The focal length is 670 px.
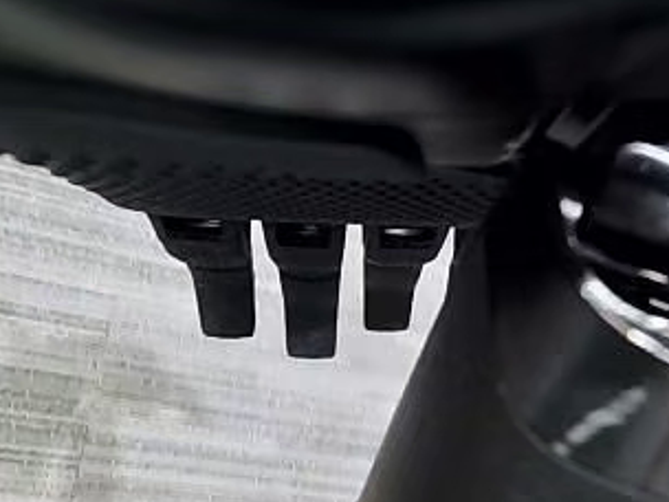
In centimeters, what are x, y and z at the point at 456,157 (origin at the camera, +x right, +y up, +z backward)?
(1.3, 1.0, -7.4)

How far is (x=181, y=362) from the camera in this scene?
0.626 meters

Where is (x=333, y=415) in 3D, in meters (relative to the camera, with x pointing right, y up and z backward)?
(0.000, -0.163, -0.656)

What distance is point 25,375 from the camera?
57.9 centimetres

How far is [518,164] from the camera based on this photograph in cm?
8.0

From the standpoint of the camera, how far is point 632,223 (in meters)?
0.078

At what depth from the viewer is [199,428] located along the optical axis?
2.002 feet

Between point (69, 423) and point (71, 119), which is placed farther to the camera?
point (69, 423)

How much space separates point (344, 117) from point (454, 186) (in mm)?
21

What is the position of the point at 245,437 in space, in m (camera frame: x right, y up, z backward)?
(-0.083, -0.174, -0.621)

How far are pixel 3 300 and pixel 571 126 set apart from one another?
0.609 m

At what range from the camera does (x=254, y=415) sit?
63.0cm

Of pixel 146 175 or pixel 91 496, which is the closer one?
pixel 146 175

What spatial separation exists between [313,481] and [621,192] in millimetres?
596

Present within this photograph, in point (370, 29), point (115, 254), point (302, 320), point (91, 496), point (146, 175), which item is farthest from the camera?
point (115, 254)

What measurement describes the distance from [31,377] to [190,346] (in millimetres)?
133

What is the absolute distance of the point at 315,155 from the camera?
0.245 feet

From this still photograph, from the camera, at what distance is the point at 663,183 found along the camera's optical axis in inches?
3.00

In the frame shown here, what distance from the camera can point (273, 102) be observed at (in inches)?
2.58

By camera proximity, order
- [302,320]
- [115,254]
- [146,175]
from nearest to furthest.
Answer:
[146,175]
[302,320]
[115,254]

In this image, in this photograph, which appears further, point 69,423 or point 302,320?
point 69,423

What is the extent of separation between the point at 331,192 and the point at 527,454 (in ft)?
0.135
